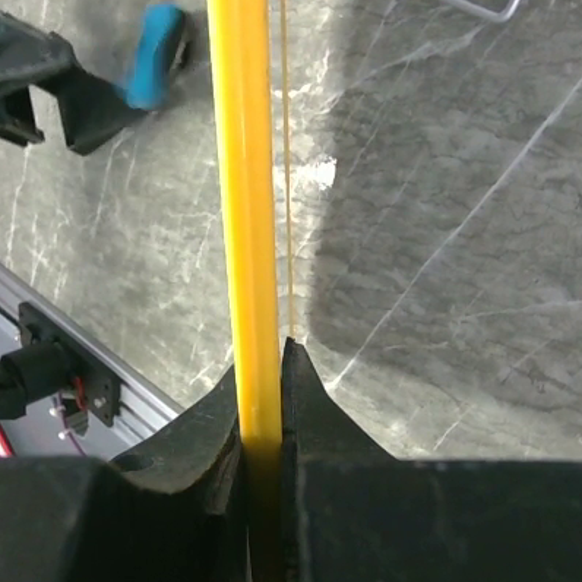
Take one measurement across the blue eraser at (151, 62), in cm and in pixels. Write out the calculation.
Actual span ~ 7.4 cm
Endpoints: (140, 108), (166, 3)
Span in pixels = sqrt((166 - 140)**2 + (108 - 3)**2) = 108 px
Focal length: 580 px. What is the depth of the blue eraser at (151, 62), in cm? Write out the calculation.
Distance from the camera = focal length * actual span / span in pixels = 580 * 7.4 / 108 = 39.7 cm
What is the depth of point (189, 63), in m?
0.42
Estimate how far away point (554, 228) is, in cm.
28.4
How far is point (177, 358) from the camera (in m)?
0.53
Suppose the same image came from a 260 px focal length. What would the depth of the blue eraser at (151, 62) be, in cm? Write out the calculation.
Distance from the camera = focal length * actual span / span in pixels = 260 * 7.4 / 108 = 17.8 cm
